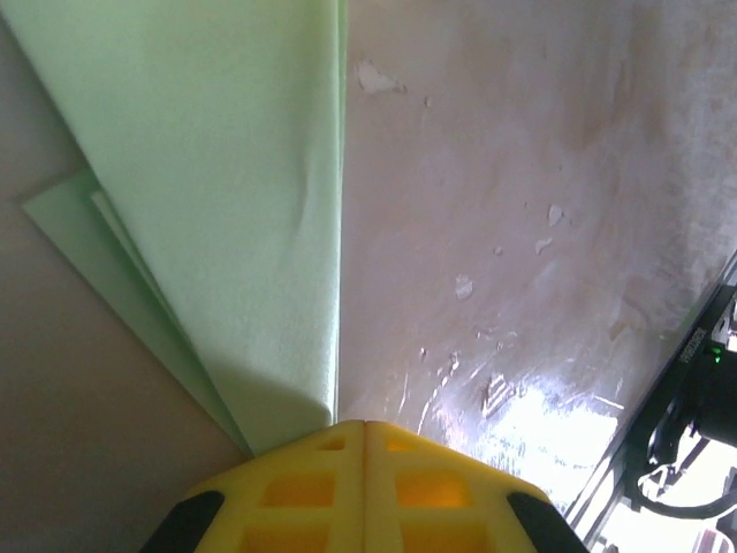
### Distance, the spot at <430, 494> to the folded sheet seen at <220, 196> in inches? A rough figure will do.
About 2 inches.

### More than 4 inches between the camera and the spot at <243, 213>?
no

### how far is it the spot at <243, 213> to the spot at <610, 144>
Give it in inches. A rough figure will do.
That's roughly 6 inches.

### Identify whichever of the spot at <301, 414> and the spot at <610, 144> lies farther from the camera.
The spot at <610, 144> is further.

